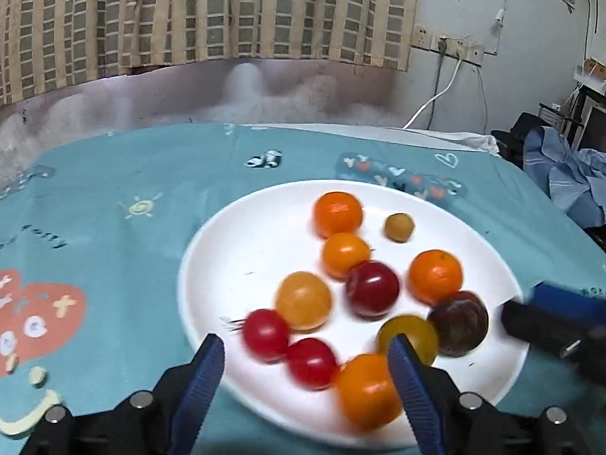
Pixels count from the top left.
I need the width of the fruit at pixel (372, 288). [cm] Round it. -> Approximately 4 cm.
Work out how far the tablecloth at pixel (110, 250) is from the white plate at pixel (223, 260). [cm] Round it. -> Approximately 11 cm.
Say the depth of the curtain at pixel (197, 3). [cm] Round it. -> Depth: 58 cm.
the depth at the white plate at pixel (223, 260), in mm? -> Close to 238 mm.
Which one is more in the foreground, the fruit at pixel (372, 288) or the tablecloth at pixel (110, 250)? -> Going with the fruit.
